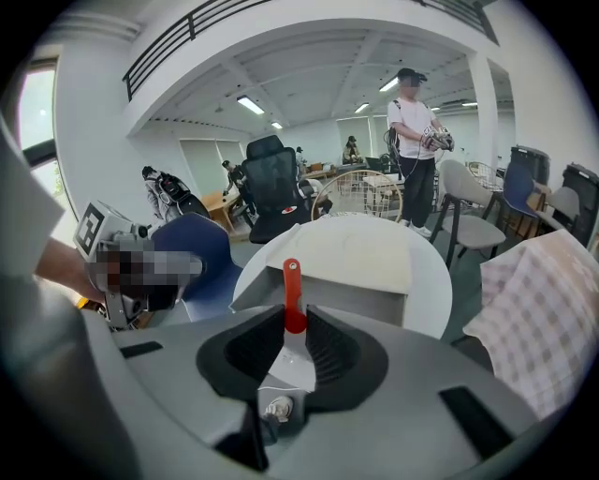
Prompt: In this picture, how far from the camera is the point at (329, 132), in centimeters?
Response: 456.4 centimeters

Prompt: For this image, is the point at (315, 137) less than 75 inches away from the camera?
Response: Nope

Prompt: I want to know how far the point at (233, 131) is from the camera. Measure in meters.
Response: 4.186 meters

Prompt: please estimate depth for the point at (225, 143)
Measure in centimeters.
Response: 397.1 centimeters

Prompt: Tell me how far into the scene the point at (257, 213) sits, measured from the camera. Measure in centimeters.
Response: 142.6 centimeters

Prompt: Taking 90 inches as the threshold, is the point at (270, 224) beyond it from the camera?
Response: Nope

